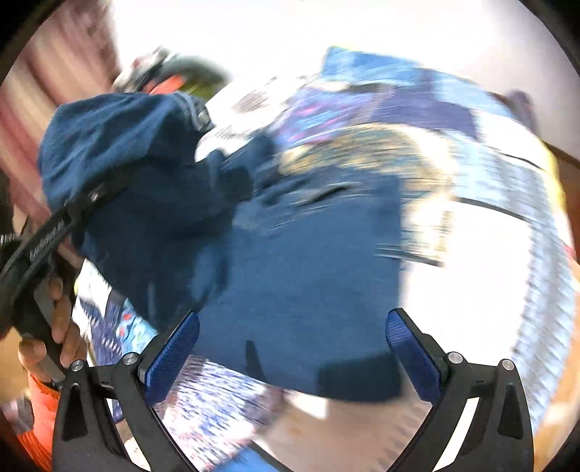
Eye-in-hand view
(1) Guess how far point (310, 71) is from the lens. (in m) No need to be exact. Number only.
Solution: 0.46
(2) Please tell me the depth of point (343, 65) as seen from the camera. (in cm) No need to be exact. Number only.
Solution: 43
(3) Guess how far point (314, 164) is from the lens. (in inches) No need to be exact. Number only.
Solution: 11
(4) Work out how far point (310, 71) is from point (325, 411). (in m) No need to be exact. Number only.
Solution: 0.68
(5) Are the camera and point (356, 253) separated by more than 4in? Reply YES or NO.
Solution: YES
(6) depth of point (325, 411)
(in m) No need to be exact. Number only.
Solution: 0.14
